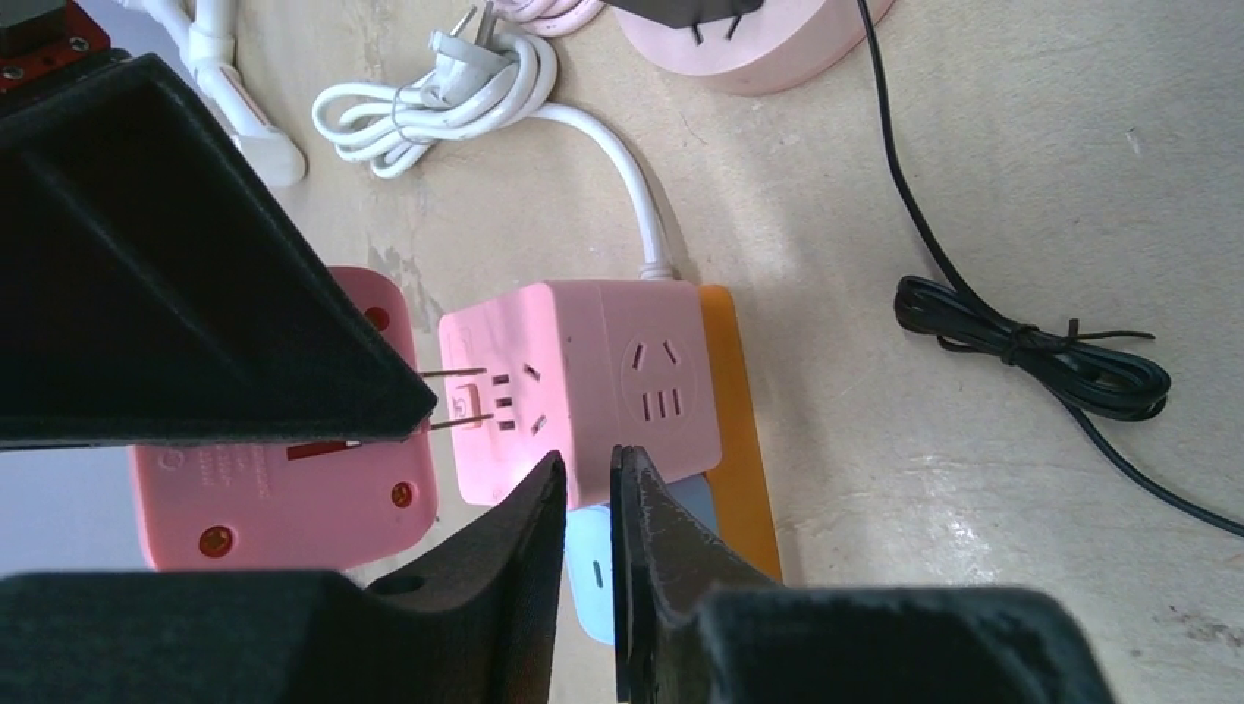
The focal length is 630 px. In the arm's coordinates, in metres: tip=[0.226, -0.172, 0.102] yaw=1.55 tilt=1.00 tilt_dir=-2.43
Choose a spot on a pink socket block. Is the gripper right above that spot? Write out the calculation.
Pink socket block: pixel (588, 348)
Spot straight below the gripper: (804, 399)
Error right in the picture ≈ -0.014 m
Error up in the picture ≈ 0.024 m
Picture right, in the arm's axes = (cos(yaw), sin(yaw)) = (cos(1.55), sin(1.55)) = (0.021, 1.000)
Picture up, in the arm's axes = (-sin(yaw), cos(yaw)) = (-1.000, 0.021)
Move = error right · picture right + error up · picture up = -0.014 · (0.021, 1.000) + 0.024 · (-1.000, 0.021) = (-0.024, -0.013) m
Target = tip + move = (0.226, -0.172) + (-0.024, -0.013) = (0.202, -0.185) m
Distance to move = √((-0.024)² + (-0.013)²) = 0.027 m
Lined up (within 0.02 m)? 0.027 ≥ 0.02, so no
